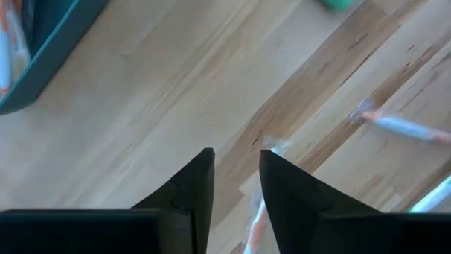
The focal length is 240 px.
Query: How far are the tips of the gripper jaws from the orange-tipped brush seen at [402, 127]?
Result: approx 22.0 centimetres
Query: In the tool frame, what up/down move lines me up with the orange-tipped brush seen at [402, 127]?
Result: 3.2 centimetres down
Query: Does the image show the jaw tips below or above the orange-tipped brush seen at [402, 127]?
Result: below
